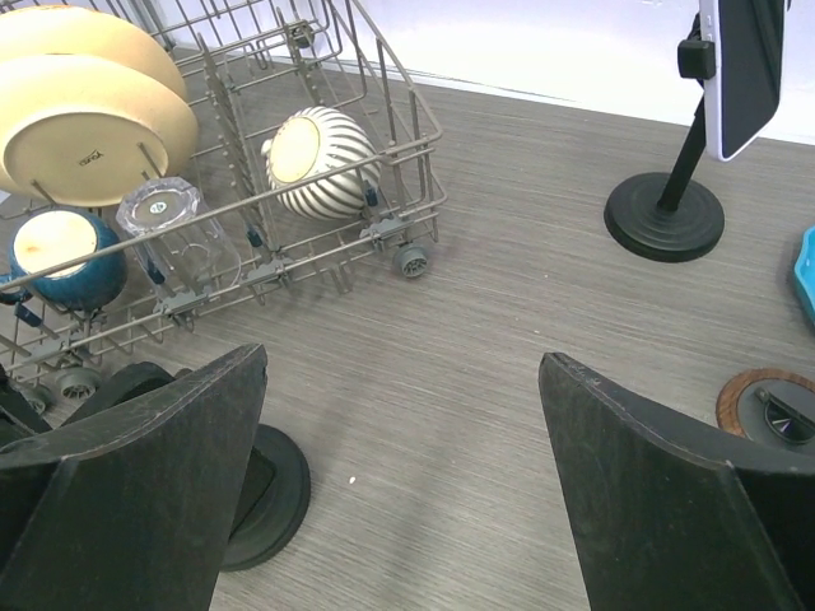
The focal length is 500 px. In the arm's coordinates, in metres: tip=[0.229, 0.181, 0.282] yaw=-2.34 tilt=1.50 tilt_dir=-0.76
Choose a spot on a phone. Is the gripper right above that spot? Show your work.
Phone: at (745, 28)
Where the gripper would land: (453, 539)
Gap right in the picture ≈ 0.222 m
Gap up in the picture ≈ 0.273 m
Picture right, in the arm's axes = (cos(yaw), sin(yaw)) = (cos(-2.34), sin(-2.34)) = (-0.696, -0.718)
Picture up, in the arm's axes = (-sin(yaw), cos(yaw)) = (0.718, -0.696)
Move = gap right × picture right + gap up × picture up = 0.222 × (-0.696, -0.718) + 0.273 × (0.718, -0.696) = (0.042, -0.349) m
New position = tip + move = (0.229, 0.181) + (0.042, -0.349) = (0.271, -0.168) m
Distance to move = √(0.042² + (-0.349)²) = 0.352 m
Lined up (within 0.02 m)? 0.352 ≥ 0.02, so no
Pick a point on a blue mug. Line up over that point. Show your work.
Blue mug: at (57, 236)
Where the gripper would land: (453, 539)
Gap right in the picture ≈ -0.309 m
Gap up in the picture ≈ 0.210 m
Picture right, in the arm's axes = (cos(yaw), sin(yaw)) = (cos(-2.34), sin(-2.34)) = (-0.696, -0.718)
Picture up, in the arm's axes = (-sin(yaw), cos(yaw)) = (0.718, -0.696)
Move = gap right × picture right + gap up × picture up = -0.309 × (-0.696, -0.718) + 0.210 × (0.718, -0.696) = (0.366, 0.076) m
New position = tip + move = (0.229, 0.181) + (0.366, 0.076) = (0.595, 0.257) m
Distance to move = √(0.366² + 0.076²) = 0.374 m
Already lined up (within 0.02 m)? 0.374 ≥ 0.02, so no
